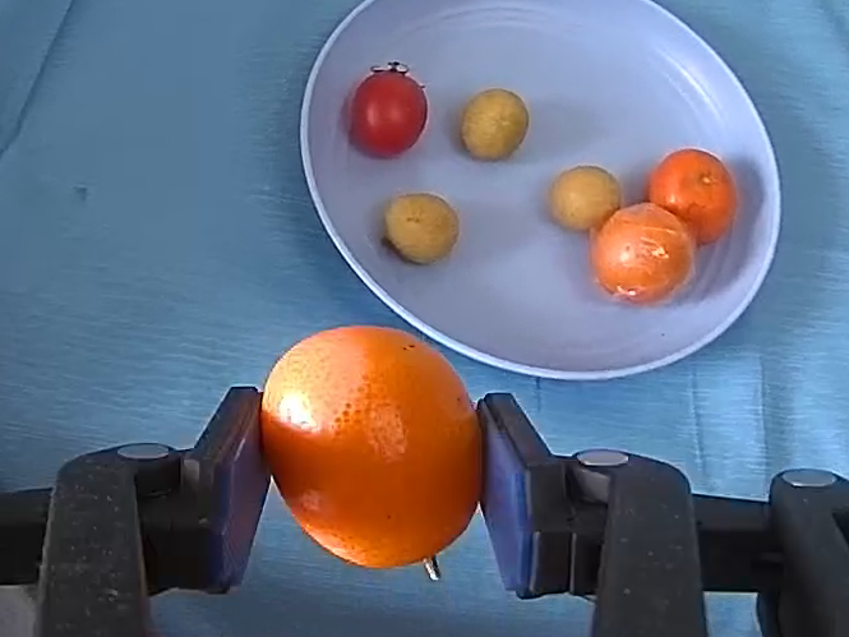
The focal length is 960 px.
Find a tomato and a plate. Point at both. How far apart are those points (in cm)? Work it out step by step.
Tomato: at (386, 112), depth: about 36.1 cm
Plate: at (607, 44), depth: about 41.0 cm
Offset across the image: about 10.4 cm
Depth offset = 41.0 - 36.1 = 4.9 cm
Distance = sqrt(offset across the image^2 + depth offset^2) = sqrt(10.4^2 + 4.9^2) = 11.5 cm
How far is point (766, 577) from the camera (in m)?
0.087
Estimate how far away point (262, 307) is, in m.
0.337
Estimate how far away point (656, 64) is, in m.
0.404
